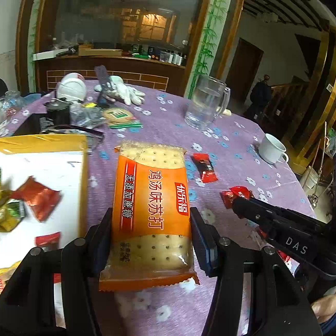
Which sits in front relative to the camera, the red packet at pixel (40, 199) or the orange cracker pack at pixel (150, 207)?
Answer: the orange cracker pack
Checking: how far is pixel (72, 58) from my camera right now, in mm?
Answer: 774 millimetres
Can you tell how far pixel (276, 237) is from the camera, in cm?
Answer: 9 centimetres
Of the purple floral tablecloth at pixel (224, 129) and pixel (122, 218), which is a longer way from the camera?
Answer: the purple floral tablecloth at pixel (224, 129)
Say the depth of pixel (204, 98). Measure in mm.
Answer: 386 millimetres
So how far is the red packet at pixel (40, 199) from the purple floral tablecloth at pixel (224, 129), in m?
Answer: 0.51 metres
